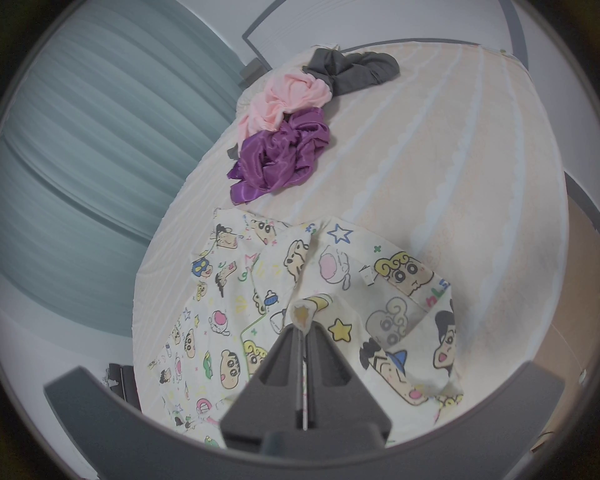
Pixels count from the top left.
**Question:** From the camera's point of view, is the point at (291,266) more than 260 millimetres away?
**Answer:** Nope.

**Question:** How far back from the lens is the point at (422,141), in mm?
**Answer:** 158 millimetres.

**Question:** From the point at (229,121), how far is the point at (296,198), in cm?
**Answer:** 144.7 centimetres.

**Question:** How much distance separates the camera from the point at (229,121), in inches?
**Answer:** 44.6 inches.

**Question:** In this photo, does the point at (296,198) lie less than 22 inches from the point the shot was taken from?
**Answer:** Yep.

